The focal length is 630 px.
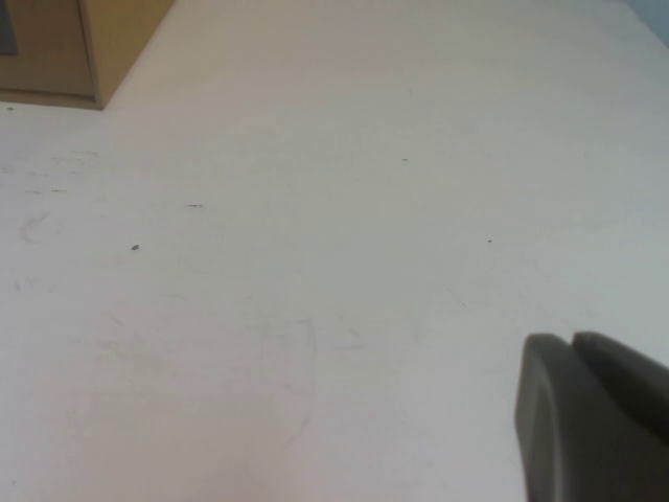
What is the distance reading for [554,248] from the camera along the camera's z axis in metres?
0.36

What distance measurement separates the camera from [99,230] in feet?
1.13

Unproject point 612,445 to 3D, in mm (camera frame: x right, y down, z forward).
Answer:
(34, 22, 76)

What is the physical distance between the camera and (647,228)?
0.38m

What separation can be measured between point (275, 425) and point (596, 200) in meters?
0.26

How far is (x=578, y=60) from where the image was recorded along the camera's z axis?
0.57 metres

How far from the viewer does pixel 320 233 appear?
1.166 feet

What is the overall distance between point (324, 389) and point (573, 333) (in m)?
0.13

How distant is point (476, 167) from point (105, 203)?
0.23 meters

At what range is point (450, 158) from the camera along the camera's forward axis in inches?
16.79

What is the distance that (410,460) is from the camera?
25.0 centimetres

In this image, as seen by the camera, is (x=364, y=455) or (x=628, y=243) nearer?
(x=364, y=455)

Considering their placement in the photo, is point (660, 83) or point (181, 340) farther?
point (660, 83)

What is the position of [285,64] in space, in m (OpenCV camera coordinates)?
(-0.033, -0.159, 0.520)

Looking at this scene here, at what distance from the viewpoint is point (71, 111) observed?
0.44 m

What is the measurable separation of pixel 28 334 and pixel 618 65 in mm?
521

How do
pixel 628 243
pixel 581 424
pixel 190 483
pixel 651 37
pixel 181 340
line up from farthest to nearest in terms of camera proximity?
1. pixel 651 37
2. pixel 628 243
3. pixel 181 340
4. pixel 190 483
5. pixel 581 424

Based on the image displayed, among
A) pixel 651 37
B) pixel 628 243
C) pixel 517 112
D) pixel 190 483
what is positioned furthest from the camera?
pixel 651 37

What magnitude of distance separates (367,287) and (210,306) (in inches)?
3.14

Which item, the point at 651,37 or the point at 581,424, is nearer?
the point at 581,424

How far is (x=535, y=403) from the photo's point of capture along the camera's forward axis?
0.11m

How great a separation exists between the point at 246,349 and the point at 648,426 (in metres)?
0.22

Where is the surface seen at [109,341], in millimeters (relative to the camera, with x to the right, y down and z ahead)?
(-98, 38, 286)
